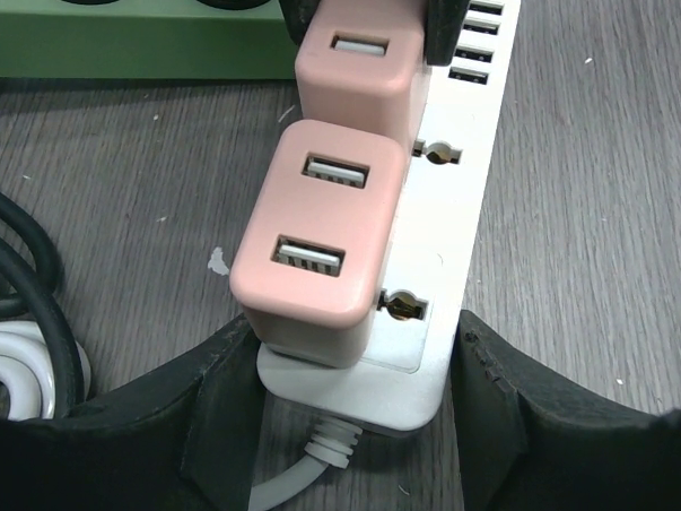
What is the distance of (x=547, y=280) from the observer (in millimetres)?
162

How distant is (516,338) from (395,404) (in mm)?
58

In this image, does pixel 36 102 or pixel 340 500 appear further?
pixel 36 102

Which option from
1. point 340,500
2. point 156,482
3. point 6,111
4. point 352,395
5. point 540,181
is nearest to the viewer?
point 156,482

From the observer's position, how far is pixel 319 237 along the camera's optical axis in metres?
0.087

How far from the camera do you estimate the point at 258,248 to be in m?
0.087

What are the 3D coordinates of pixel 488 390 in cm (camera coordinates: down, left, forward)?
(2.7, -2.9, 9.4)

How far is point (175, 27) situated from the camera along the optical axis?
167 mm

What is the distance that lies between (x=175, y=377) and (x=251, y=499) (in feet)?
0.208

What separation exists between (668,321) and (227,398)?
14.2 centimetres

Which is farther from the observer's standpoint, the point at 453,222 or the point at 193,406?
the point at 453,222

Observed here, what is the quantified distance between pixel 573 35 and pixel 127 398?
0.215m

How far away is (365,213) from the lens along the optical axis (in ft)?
0.291

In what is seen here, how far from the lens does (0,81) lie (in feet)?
0.663

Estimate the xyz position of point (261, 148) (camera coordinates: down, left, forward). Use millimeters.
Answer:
(-40, 30, 186)

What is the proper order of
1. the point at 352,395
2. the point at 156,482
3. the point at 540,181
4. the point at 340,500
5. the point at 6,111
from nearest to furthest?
the point at 156,482
the point at 352,395
the point at 340,500
the point at 540,181
the point at 6,111

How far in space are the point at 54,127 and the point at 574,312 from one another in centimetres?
20.3

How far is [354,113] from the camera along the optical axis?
106 millimetres

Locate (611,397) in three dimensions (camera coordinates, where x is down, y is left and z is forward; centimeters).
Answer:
(4.4, -8.4, 14.6)

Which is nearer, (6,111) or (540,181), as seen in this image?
(540,181)

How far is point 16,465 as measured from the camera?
4.6 cm

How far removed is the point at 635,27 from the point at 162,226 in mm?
210

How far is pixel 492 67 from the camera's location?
15.4 centimetres
